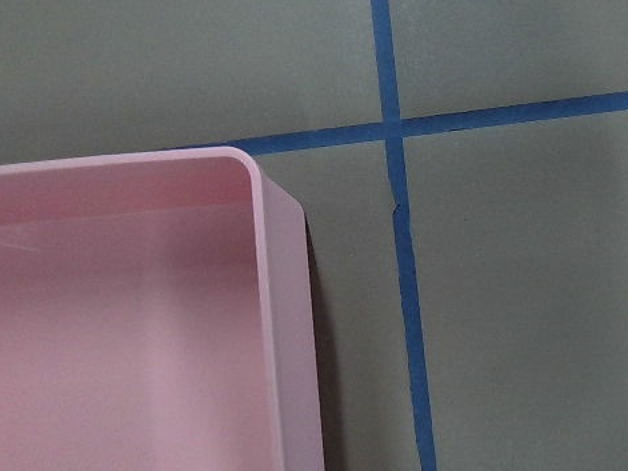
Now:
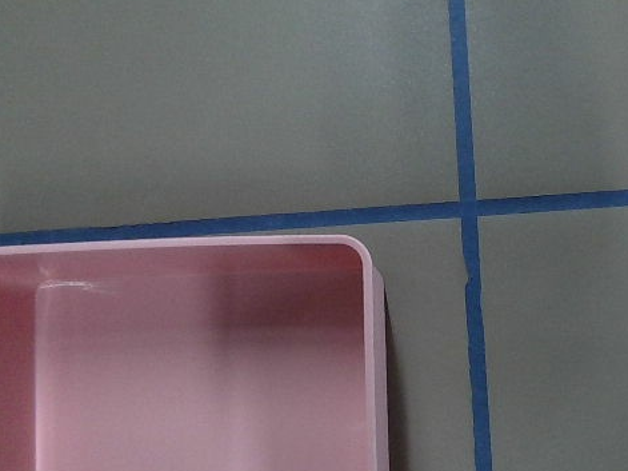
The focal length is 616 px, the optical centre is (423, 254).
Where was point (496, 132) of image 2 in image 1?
[419, 44]
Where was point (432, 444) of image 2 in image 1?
[365, 384]
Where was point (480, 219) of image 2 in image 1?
[405, 140]
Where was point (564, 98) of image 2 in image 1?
[492, 2]
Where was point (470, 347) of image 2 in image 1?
[400, 279]
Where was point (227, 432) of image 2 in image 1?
[146, 383]
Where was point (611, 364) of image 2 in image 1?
[552, 289]
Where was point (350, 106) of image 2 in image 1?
[259, 22]
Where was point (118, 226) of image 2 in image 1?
hidden
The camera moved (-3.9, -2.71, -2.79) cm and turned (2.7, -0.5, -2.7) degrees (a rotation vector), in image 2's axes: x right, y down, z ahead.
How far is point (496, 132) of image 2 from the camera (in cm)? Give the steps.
In image 1: (419, 44)
Lens distortion: small
Corrected for the turn = (419, 44) rotated by (-2.7, 0.5, 2.7) degrees = (433, 76)
Parallax in x = 433 - 496 = -63 px
Pixels from centre = 433 - 423 = 10 px
Depth = (focal length * move right - pixels from centre * move ahead) / parallax = (616 * (-3.9) - 10 * (-2.79)) / (-63) = (-2402.4 - (-27.9)) / (-63) = -2374.5 / (-63) = 37.7 cm
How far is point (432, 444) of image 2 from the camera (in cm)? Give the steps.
In image 1: (365, 384)
Lens distortion: small
Corrected for the turn = (365, 384) rotated by (-2.7, 0.5, 2.7) degrees = (363, 412)
Parallax in x = 363 - 432 = -69 px
Pixels from centre = 363 - 423 = -60 px
Depth = (focal length * move right - pixels from centre * move ahead) / parallax = (616 * (-3.9) - (-60) * (-2.79)) / (-69) = (-2402.4 - 167.4) / (-69) = -2569.8 / (-69) = 37.2 cm
